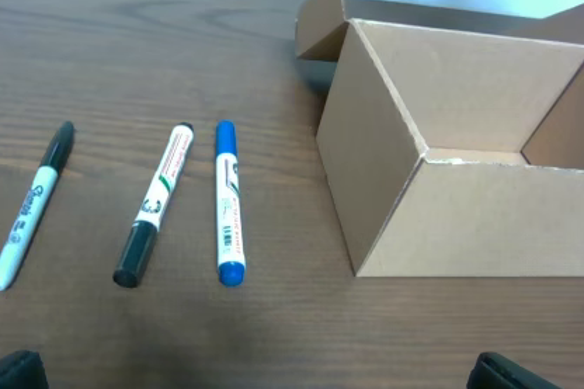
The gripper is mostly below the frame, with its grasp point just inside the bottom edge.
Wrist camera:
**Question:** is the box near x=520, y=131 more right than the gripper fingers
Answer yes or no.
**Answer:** yes

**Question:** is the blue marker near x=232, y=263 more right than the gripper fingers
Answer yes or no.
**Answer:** no

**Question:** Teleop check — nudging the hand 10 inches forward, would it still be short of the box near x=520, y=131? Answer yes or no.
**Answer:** yes

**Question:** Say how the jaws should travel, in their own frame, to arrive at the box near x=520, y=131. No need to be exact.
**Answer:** right: 23 centimetres, then down: 3 centimetres, then forward: 31 centimetres

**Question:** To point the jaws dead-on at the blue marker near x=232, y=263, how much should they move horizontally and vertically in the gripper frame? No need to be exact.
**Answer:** left: 1 centimetre; down: 6 centimetres

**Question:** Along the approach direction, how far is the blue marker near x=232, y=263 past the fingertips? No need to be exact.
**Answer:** 15 centimetres

